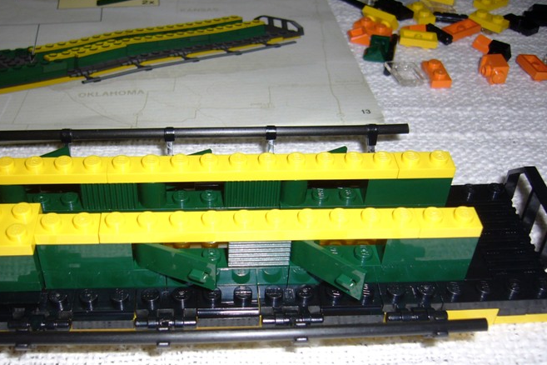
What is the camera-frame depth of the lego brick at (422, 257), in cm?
17.8
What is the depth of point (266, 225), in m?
0.169
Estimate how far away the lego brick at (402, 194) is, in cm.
19.4
